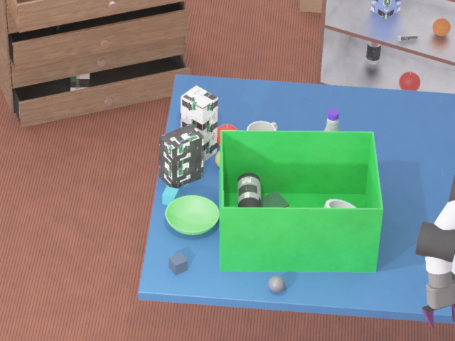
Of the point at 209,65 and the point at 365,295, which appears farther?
the point at 209,65

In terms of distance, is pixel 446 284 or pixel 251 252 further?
pixel 251 252

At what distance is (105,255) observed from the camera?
17.291 ft

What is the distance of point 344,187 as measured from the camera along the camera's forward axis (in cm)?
447.1

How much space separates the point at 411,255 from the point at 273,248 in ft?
1.244

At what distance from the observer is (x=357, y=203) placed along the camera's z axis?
4.460m

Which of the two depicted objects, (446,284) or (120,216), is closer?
(446,284)

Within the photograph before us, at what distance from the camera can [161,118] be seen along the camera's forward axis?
5.786 metres

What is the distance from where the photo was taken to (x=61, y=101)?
5.704 m

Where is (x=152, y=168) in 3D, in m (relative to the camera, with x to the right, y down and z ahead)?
(-0.252, -0.006, 5.587)

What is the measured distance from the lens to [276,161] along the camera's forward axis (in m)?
4.407

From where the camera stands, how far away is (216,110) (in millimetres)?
4503

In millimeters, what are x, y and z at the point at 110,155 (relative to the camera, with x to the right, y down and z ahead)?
(-396, -49, 5631)

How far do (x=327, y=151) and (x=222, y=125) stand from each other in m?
0.361

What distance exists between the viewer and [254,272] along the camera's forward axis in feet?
13.974

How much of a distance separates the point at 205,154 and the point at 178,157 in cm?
16.2

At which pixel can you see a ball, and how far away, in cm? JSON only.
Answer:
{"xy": [276, 283], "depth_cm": 417.8}

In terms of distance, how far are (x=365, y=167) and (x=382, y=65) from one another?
164.8cm
